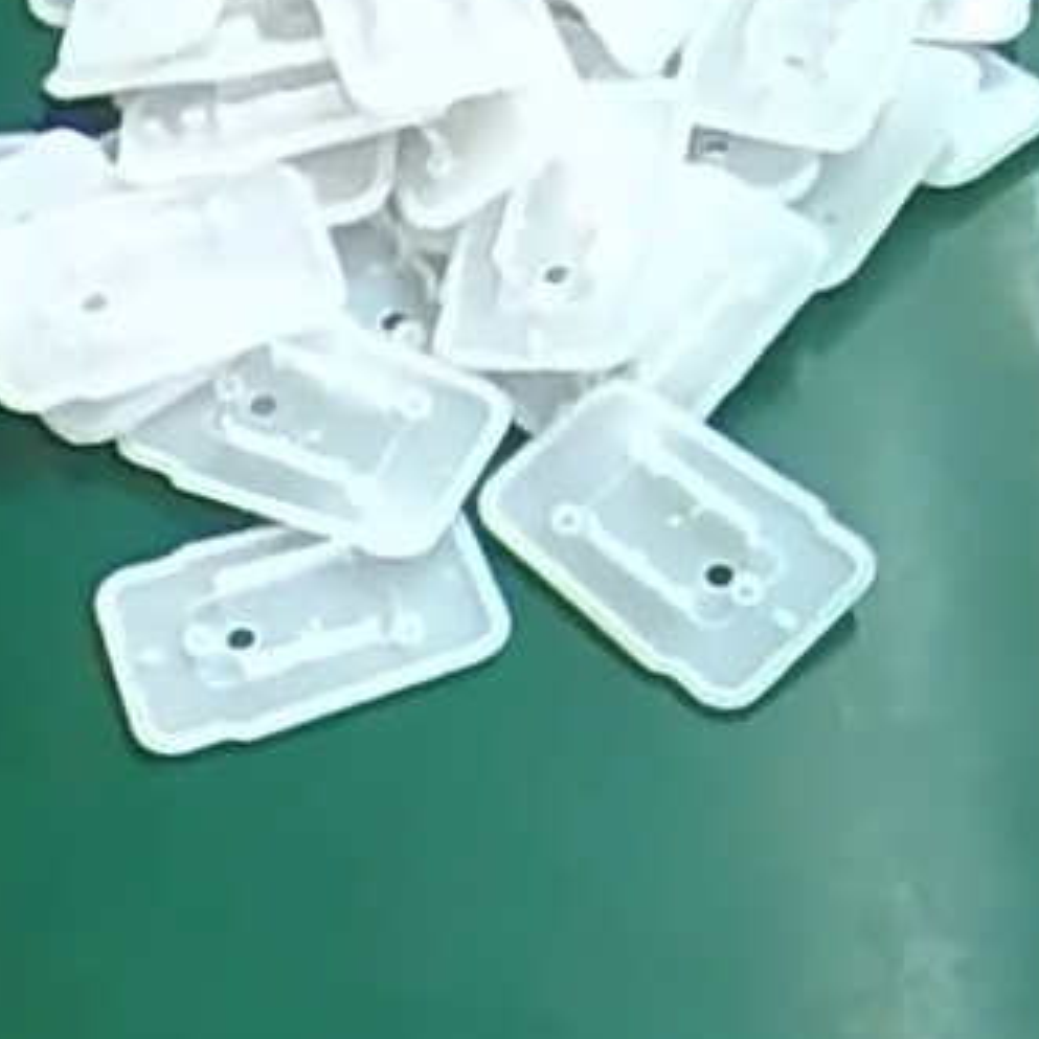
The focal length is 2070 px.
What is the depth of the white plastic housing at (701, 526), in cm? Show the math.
Edge pixels: (549, 425), (808, 651)
Real size ≈ 6.3 cm
Apparent size = sqrt((808 - 549)^2 + (651 - 425)^2) = 344 px
Depth = focal length * real size / apparent size = 2070 * 6.3 / 344 = 37.9 cm
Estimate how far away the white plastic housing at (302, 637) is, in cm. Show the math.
Edge pixels: (112, 679), (485, 555)
Real size ≈ 7.1 cm
Apparent size = sqrt((485 - 112)^2 + (679 - 555)^2) = 393 px
Depth = focal length * real size / apparent size = 2070 * 7.1 / 393 = 37.4 cm
